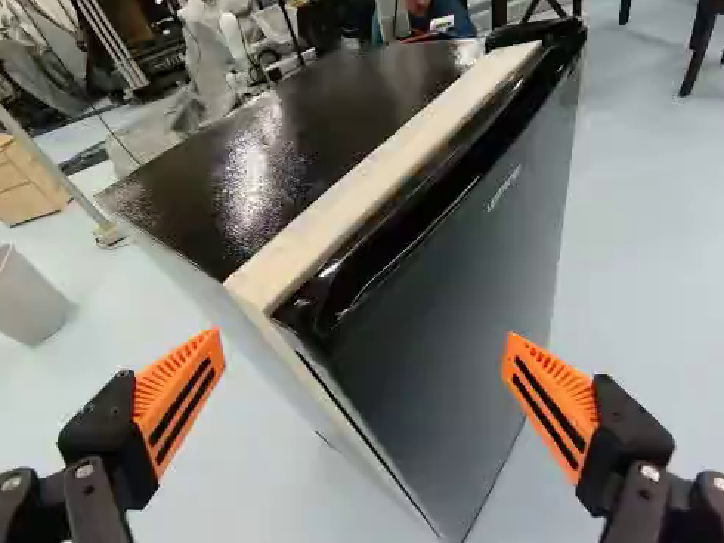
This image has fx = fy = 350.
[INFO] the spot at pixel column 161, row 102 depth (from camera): 4.578 metres
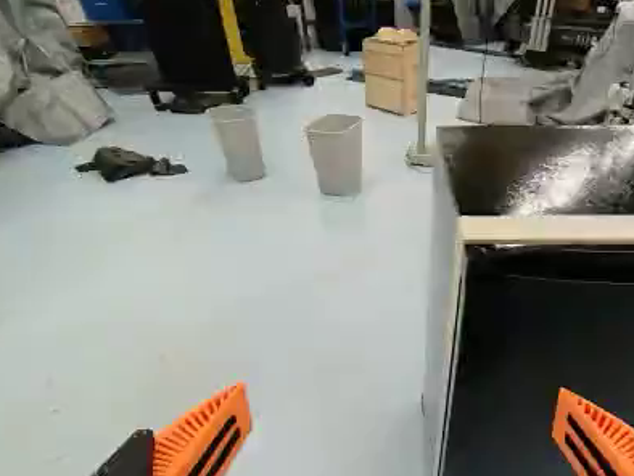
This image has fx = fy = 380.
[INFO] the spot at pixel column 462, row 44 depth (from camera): 7.373 metres
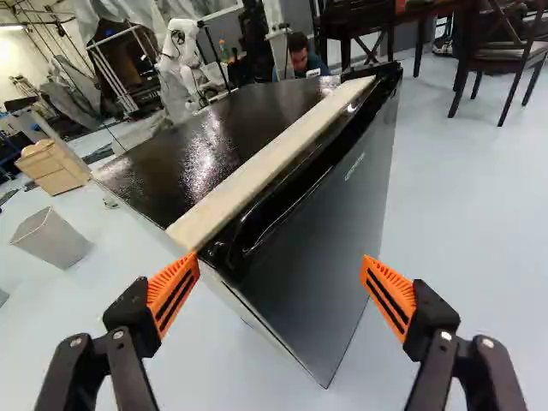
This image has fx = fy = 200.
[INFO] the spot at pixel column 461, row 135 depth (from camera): 1.494 metres
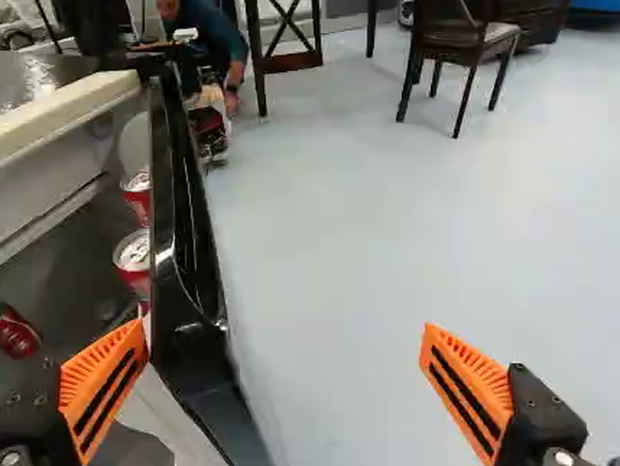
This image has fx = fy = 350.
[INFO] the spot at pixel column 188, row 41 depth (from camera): 1.404 metres
